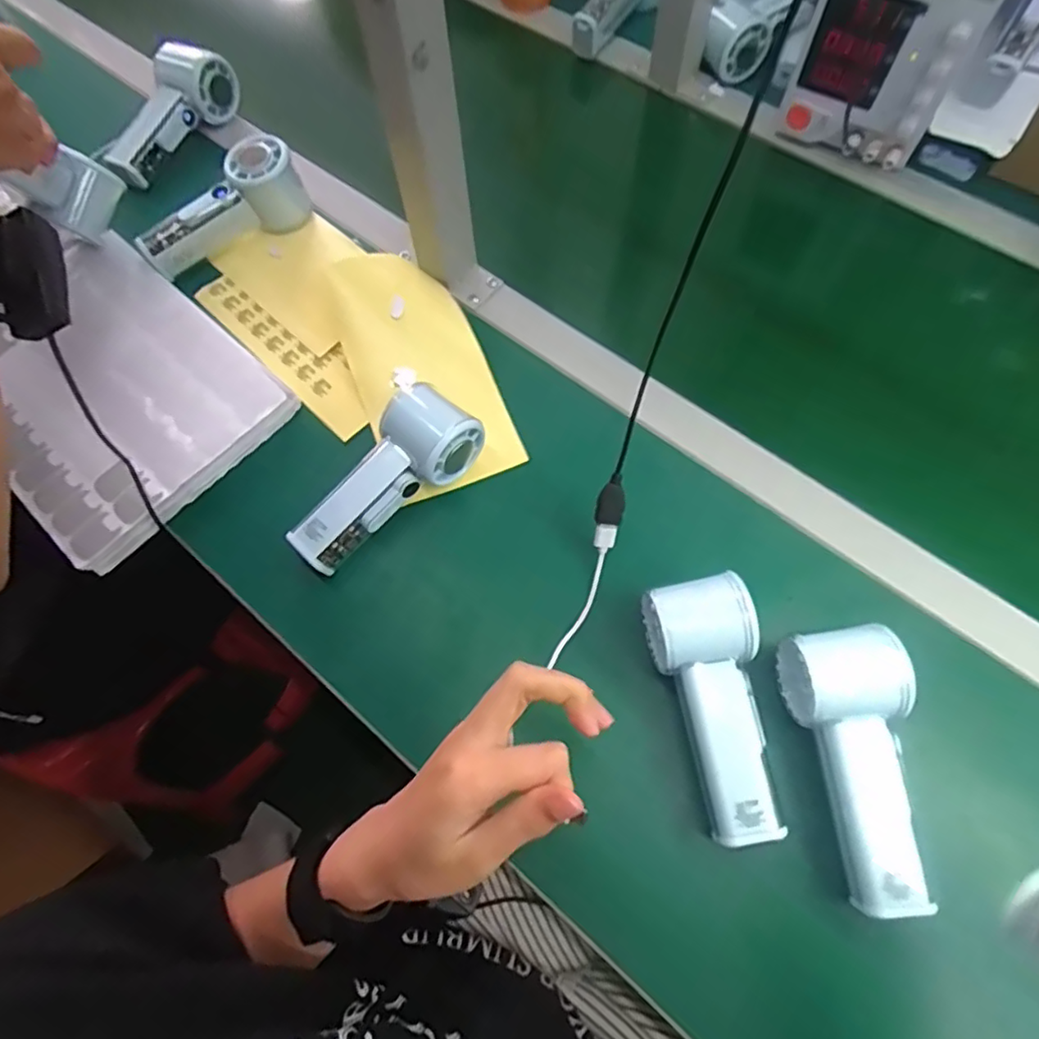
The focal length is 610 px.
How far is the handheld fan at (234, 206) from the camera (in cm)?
52.9
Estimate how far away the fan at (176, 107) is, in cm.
58.2
